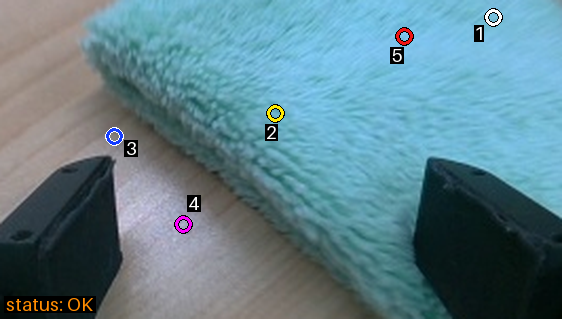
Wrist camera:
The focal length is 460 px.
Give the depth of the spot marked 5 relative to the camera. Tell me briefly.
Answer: From the lens, the spot marked 5 is about 5.3in away.
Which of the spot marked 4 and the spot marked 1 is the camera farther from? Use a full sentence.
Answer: Given the spot marked 4 and the spot marked 1, the farther one from the lens is the spot marked 1.
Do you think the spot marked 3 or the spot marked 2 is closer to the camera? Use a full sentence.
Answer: Comparing how far the spot marked 3 and the spot marked 2 are from the camera, the nearer is the spot marked 2.
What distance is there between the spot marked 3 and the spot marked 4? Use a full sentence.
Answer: The vector from the spot marked 3 to the spot marked 4 has a length of 1.3in.
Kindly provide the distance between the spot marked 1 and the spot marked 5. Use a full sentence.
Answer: From the spot marked 1 to the spot marked 5 it is 1.5in.
